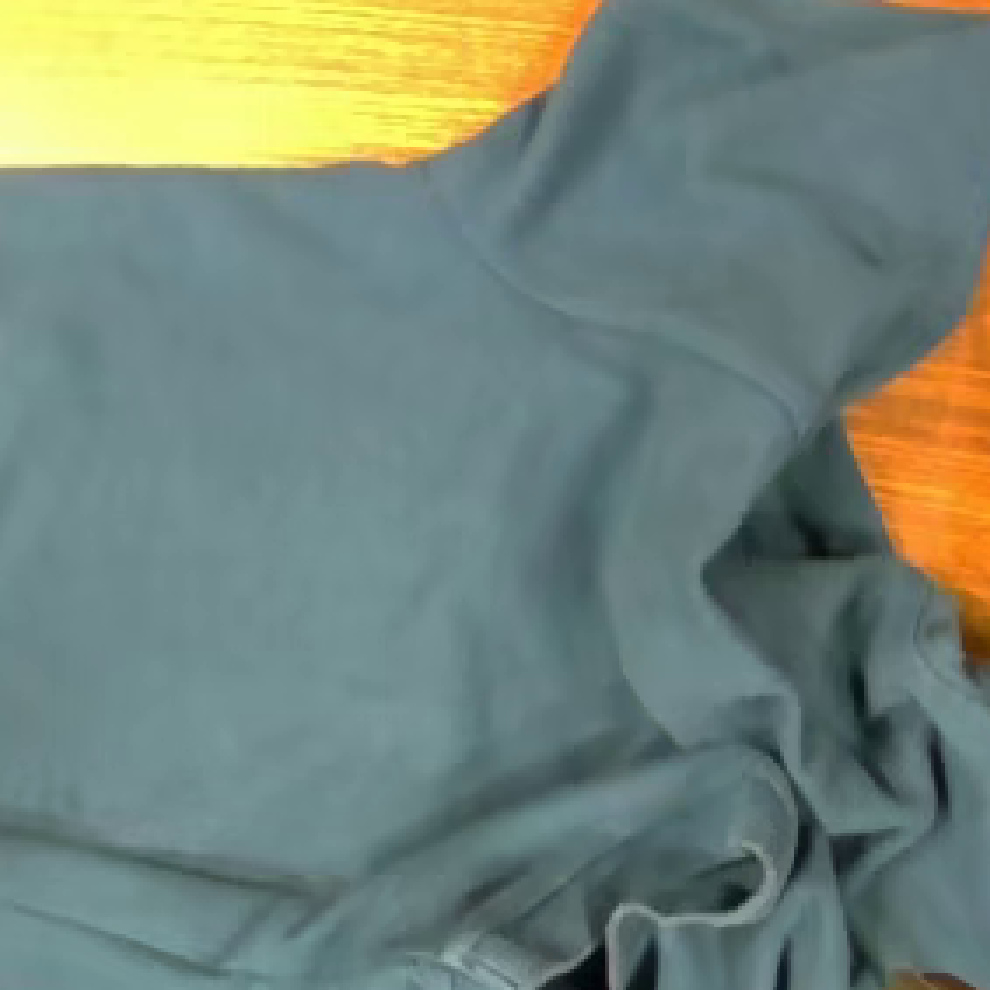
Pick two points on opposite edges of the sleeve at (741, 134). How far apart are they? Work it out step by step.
Real span ≈ 14.1 cm
Edges: (574, 56), (979, 246)
Span in pixels = sqrt((979 - 574)^2 + (246 - 56)^2) = 447 px
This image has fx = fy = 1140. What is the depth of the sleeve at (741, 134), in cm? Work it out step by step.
Distance from the camera = focal length * real span / span in pixels = 1140 * 14.1 / 447 = 36.0 cm
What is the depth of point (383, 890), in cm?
35.6
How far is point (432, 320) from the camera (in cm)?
37.4
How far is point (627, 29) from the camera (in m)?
0.369
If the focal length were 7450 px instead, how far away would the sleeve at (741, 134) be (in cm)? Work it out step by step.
Distance from the camera = focal length * real span / span in pixels = 7450 * 14.1 / 447 = 235.0 cm
